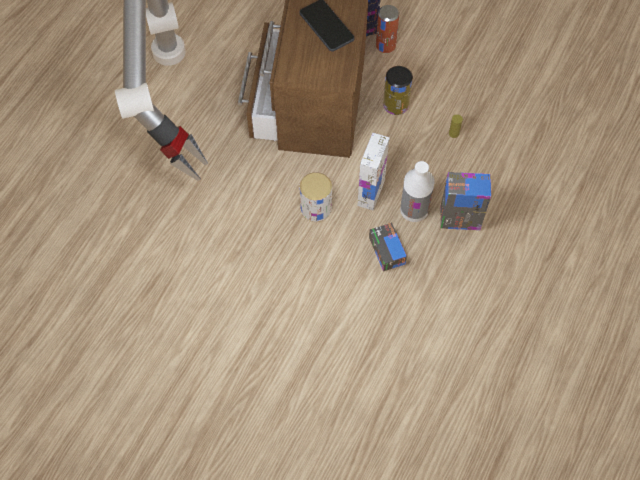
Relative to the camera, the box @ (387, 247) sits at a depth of 2.1 metres.
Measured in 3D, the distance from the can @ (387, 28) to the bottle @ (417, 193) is 0.5 metres.
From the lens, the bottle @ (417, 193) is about 2.1 metres away.
